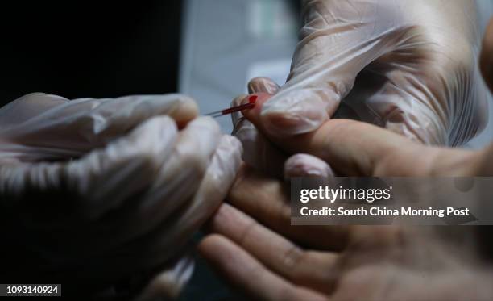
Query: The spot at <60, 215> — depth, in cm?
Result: 17.3 cm.
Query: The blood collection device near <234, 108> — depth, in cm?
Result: 22.9 cm.
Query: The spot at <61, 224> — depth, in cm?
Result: 17.4 cm.
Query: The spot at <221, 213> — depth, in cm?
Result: 20.7 cm.
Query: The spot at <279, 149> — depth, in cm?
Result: 22.3 cm.
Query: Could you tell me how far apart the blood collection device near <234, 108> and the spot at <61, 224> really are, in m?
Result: 0.080 m.
